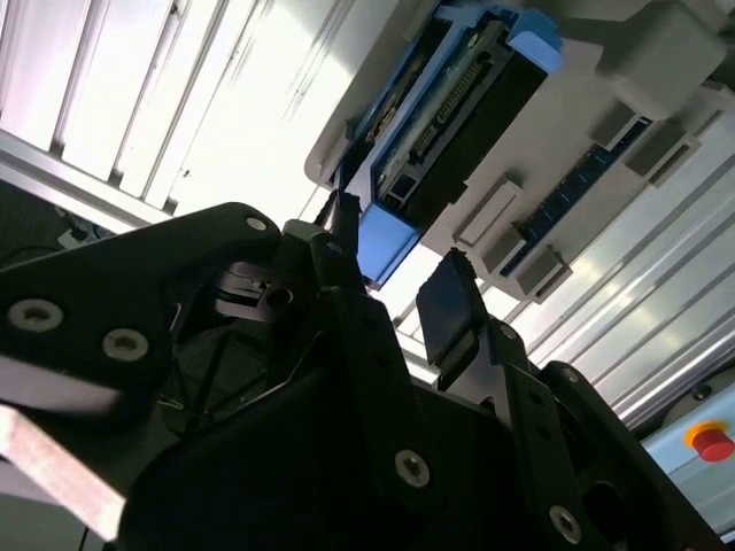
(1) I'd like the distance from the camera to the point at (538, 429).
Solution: Somewhere near 8 cm.
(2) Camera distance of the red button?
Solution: It's roughly 39 cm from the lens.
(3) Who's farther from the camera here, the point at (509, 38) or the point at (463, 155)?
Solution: The point at (463, 155).
